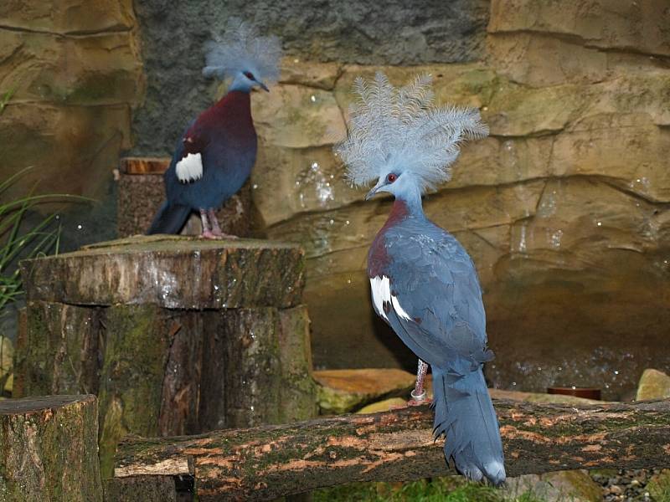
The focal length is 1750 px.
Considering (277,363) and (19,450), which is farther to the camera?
(277,363)

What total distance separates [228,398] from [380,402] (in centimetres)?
148

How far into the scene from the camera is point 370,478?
5.05m

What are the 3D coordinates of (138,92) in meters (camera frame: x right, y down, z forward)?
(-1.15, -0.93, 10.27)

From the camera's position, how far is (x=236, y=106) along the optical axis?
340 inches

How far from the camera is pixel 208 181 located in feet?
28.0

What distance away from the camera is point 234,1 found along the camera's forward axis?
9.80 meters

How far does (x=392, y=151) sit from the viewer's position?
6.13 m

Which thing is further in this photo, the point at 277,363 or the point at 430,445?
the point at 277,363

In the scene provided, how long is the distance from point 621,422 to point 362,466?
745 millimetres

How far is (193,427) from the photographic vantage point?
7258 millimetres

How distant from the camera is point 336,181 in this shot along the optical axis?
9.79 meters

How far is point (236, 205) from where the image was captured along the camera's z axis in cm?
969

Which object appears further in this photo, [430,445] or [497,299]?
[497,299]

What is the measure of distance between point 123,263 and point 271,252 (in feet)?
2.08

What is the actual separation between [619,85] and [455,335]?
479 cm

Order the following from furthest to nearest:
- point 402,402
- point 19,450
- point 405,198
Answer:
point 402,402
point 405,198
point 19,450

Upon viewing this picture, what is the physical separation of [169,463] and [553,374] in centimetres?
500

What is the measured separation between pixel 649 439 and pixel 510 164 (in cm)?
498

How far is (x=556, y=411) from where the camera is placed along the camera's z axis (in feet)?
16.3

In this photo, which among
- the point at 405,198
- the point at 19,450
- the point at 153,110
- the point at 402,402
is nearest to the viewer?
the point at 19,450

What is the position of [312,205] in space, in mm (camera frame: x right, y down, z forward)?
(-125, -256, 9812)

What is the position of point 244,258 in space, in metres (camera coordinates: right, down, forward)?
(-0.36, 0.03, 7.02)
